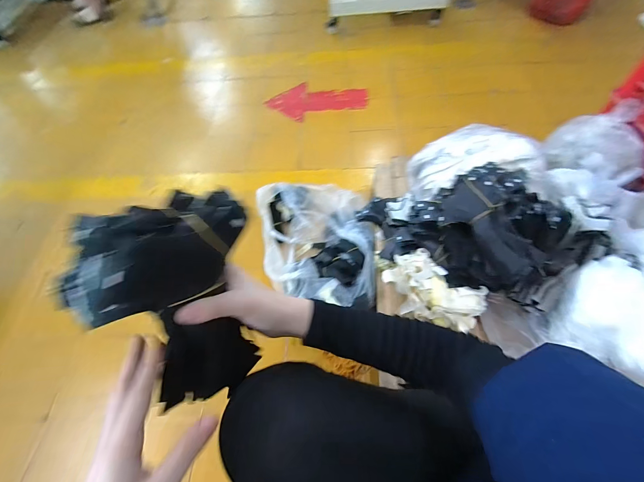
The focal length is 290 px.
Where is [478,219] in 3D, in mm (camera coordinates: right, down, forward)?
(317, -43, 588)

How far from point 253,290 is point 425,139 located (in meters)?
0.985

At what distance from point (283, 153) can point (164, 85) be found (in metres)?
0.732

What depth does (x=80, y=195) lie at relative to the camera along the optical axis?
3.400 feet

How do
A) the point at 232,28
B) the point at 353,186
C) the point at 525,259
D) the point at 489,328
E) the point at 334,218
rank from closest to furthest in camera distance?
the point at 525,259, the point at 489,328, the point at 334,218, the point at 353,186, the point at 232,28

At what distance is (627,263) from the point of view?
1.761 feet

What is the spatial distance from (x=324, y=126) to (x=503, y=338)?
912 mm

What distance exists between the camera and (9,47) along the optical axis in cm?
143.6

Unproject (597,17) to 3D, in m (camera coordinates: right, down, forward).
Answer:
(1.175, -0.950, 1.234)

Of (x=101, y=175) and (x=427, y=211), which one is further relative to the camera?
(x=101, y=175)

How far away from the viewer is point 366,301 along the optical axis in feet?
2.226

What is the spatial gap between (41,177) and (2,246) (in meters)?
0.267

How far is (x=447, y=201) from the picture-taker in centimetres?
64.8

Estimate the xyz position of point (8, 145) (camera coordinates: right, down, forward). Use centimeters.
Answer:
(-116.9, -35.7, 107.9)

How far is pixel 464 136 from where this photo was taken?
78.2cm

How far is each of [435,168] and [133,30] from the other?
174.0 cm

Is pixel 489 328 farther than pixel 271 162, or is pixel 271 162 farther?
pixel 271 162

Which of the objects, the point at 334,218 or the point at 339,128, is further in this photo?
the point at 339,128

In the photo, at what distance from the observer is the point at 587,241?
0.592 metres

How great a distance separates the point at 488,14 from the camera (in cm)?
140.3

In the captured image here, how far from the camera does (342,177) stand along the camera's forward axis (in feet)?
3.431

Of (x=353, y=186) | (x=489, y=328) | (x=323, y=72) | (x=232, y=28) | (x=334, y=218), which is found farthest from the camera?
(x=232, y=28)

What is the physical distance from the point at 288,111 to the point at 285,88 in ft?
0.647
